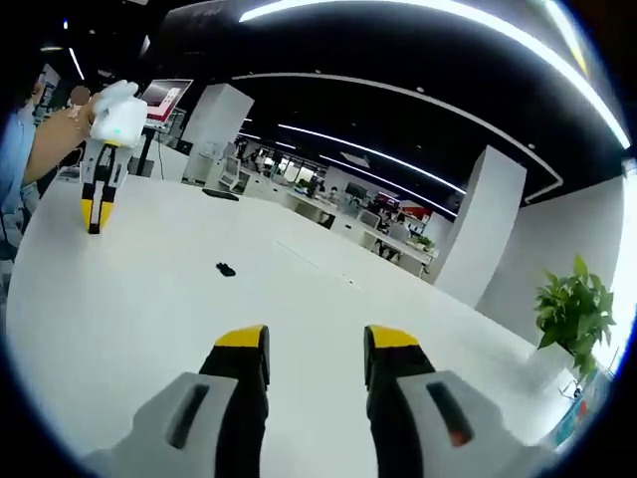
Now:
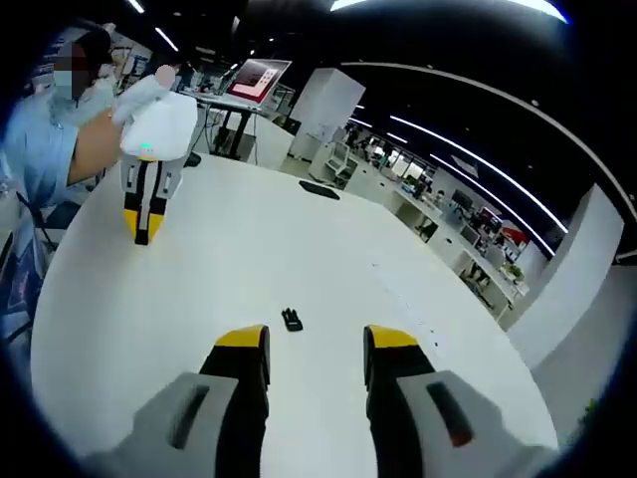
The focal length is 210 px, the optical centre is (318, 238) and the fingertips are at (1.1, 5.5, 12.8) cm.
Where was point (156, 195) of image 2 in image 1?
[108, 184]
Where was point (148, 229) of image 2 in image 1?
[100, 219]
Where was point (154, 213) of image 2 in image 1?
[106, 201]
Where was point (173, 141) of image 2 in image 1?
[134, 129]
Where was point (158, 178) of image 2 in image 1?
[111, 169]
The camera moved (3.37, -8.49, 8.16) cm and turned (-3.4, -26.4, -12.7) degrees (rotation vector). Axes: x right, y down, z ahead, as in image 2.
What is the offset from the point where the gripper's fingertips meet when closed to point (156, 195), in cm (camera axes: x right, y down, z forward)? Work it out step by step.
Same point in image 1: (108, 184)
Lens distortion: too large to triangulate
Depth ≈ 19.4 cm
Right of the camera ≈ -19.4 cm
Down from the camera ≈ -5.1 cm
From the fingertips = (right, down, depth) - fingertips = (-19.4, -5.1, 19.4) - (1.1, 5.5, 12.8) = (-20.5, -10.6, 6.6) cm
Between the fingers? no
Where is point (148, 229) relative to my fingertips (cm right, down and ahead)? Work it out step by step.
Same point in image 1: (100, 219)
Lens distortion: too large to triangulate
Depth ≈ 20.9 cm
Right of the camera ≈ -22.2 cm
Down from the camera ≈ -1.1 cm
From the fingertips = (right, down, depth) - fingertips = (-22.2, -1.1, 20.9) - (1.1, 5.5, 12.8) = (-23.3, -6.6, 8.1) cm
Between the fingers? no
